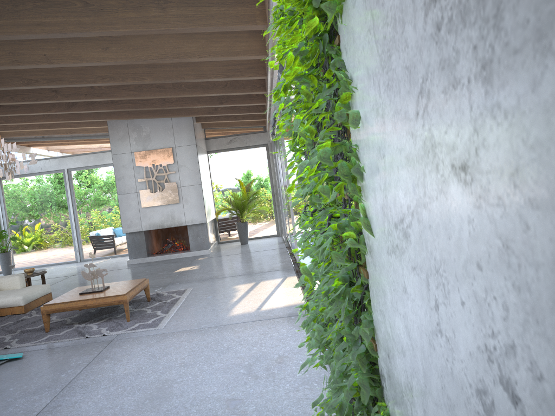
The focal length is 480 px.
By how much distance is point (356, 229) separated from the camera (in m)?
1.38

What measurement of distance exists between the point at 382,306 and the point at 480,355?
1.88ft

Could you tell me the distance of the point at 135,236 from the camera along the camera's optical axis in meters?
11.8

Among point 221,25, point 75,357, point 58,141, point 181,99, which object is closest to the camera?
point 75,357

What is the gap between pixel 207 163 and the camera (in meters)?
13.4

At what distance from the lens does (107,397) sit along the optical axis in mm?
3617

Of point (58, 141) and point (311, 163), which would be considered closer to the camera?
point (311, 163)

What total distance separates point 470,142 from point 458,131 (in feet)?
0.12

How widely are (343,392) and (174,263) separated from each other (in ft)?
32.0

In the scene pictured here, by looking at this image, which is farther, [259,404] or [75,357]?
[75,357]

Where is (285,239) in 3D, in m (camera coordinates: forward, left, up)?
(12.02, -0.21, -0.79)

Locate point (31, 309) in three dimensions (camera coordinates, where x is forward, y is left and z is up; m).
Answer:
(7.35, 3.77, -1.55)

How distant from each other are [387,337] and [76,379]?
12.1 feet

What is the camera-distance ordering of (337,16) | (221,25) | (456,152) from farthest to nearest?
(221,25), (337,16), (456,152)

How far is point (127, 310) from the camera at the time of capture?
584 centimetres

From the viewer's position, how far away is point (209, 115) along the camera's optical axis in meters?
11.1

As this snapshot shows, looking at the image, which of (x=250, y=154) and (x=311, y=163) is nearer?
(x=311, y=163)

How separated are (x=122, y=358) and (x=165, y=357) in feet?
1.48

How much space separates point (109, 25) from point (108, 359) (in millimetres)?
3412

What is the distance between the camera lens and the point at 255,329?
4.89m

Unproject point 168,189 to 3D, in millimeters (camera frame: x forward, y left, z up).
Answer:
(11588, 2633, 438)

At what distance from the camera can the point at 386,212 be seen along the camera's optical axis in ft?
3.40

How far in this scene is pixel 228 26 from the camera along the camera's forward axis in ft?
16.8
